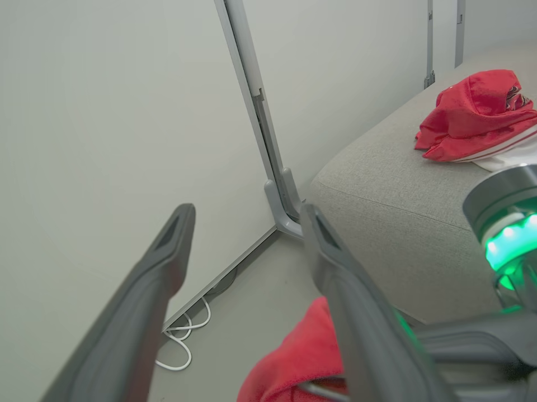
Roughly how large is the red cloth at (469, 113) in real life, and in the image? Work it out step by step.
Actual span ~ 12.1 cm
Edges: (455, 85), (490, 156)
Span in pixels = sqrt((490 - 455)**2 + (156 - 85)**2) = 79 px
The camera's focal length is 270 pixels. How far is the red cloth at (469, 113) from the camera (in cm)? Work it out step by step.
Distance from the camera = focal length * actual span / span in pixels = 270 * 12.1 / 79 = 41.4 cm
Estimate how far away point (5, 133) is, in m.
0.43
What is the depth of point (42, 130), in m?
0.47
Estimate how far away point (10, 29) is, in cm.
40.8
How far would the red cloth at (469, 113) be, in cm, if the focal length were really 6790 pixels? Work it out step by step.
Distance from the camera = focal length * actual span / span in pixels = 6790 * 12.1 / 79 = 1040.0 cm
